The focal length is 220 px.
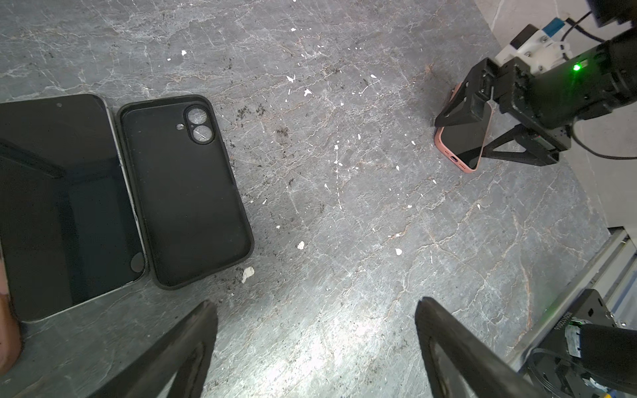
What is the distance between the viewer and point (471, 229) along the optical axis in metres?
0.297

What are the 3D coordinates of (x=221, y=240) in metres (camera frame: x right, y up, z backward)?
(-0.082, -0.042, -0.190)

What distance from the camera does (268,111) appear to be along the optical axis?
0.243m

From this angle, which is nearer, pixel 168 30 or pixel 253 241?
pixel 253 241

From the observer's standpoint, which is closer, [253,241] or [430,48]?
[253,241]

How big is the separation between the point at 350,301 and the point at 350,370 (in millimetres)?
51

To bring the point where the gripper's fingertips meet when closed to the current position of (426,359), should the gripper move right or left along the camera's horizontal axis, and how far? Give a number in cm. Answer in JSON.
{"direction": "right", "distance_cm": 4.1}

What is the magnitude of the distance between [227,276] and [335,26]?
1.090ft

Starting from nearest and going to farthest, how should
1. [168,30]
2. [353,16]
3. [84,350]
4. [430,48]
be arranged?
[84,350] < [168,30] < [353,16] < [430,48]

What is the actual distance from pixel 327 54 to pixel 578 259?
49.3cm

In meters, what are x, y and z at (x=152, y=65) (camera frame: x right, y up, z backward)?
(-0.160, 0.111, -0.214)

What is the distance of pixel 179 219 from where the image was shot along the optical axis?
0.606 ft

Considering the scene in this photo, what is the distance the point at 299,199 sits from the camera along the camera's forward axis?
226 millimetres

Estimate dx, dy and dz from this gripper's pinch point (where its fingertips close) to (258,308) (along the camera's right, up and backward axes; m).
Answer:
(-0.049, -0.043, -0.092)

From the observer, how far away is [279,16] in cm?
28.9

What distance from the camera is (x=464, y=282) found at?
10.51 inches

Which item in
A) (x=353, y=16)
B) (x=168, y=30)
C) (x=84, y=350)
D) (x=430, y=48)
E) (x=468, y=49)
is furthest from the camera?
(x=468, y=49)

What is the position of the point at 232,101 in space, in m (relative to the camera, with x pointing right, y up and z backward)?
(-0.089, 0.084, -0.232)

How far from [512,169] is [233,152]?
43.0 centimetres

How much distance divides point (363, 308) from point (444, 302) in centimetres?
10.3

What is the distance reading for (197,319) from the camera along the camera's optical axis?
0.086m

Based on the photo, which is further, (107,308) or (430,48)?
(430,48)

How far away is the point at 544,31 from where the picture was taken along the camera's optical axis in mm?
268

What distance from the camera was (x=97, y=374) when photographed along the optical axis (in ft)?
0.474

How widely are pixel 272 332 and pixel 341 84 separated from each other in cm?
27.2

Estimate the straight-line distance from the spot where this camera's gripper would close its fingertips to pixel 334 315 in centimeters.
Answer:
12.6

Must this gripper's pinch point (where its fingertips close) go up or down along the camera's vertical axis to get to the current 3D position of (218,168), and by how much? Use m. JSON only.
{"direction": "up", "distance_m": 0.068}
